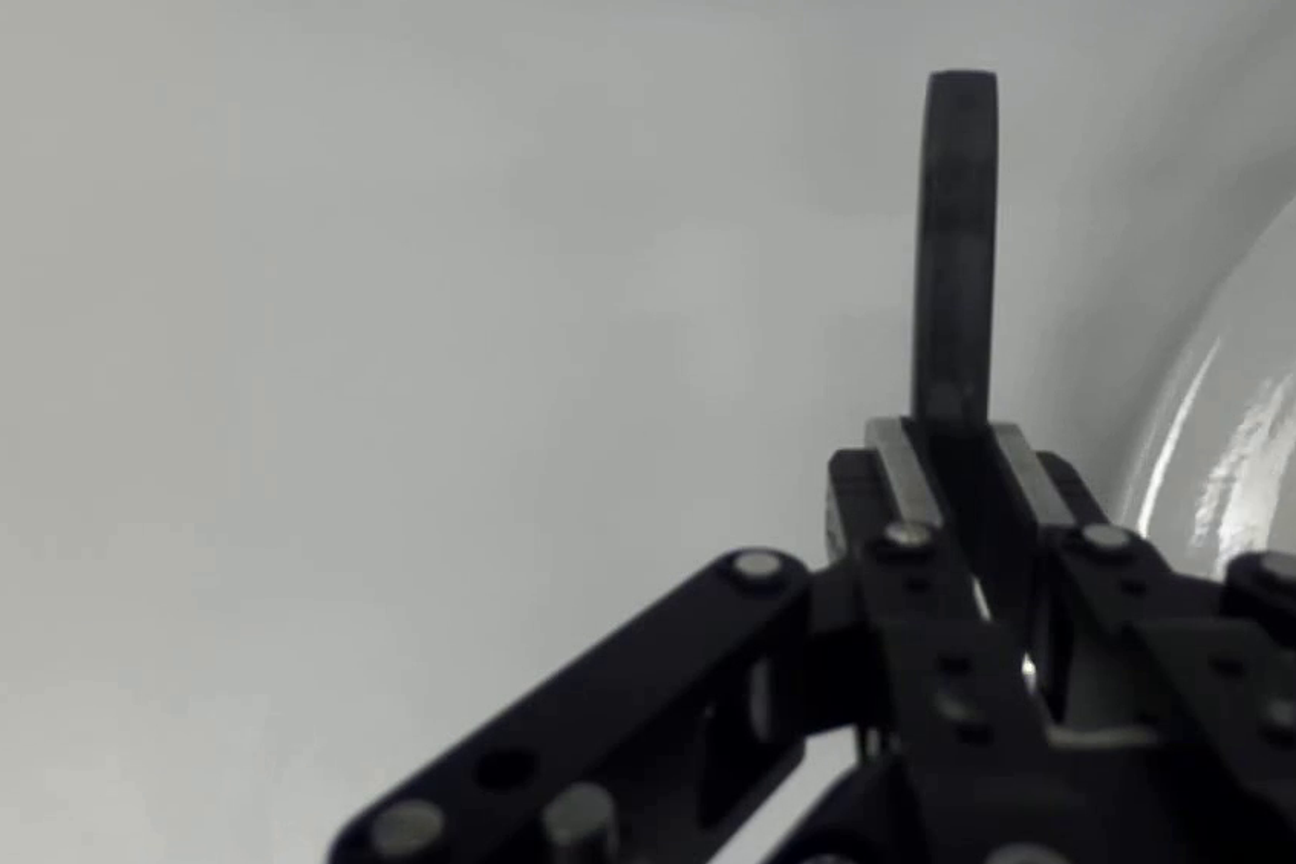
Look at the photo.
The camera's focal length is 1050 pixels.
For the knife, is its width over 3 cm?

Nope

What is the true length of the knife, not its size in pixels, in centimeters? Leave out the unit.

5.6

